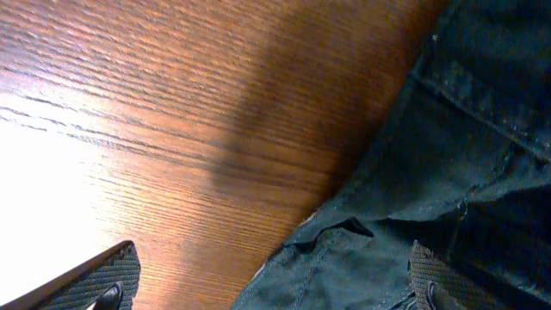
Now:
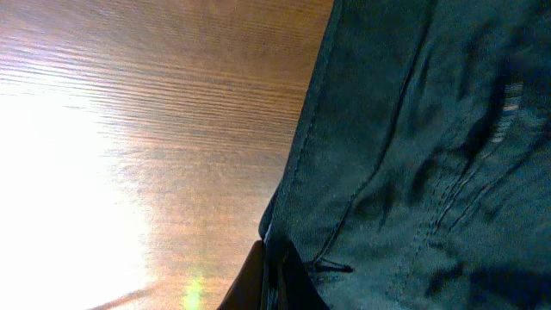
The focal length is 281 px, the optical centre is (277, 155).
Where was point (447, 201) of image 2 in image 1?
out of view
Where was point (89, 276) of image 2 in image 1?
out of view
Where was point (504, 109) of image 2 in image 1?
out of view
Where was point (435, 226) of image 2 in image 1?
out of view
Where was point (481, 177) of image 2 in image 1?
out of view
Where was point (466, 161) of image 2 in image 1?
out of view
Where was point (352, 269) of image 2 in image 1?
out of view
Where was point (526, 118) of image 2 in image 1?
out of view
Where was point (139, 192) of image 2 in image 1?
out of view
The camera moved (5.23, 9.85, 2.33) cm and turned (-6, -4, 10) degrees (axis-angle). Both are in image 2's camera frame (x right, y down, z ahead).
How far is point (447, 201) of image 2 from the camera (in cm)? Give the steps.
Match in image 1: out of view, so can't triangulate
Estimated depth ~ 20.0 cm
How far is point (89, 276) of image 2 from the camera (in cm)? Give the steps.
Match in image 1: out of view, so can't triangulate
Estimated depth ~ 21.1 cm
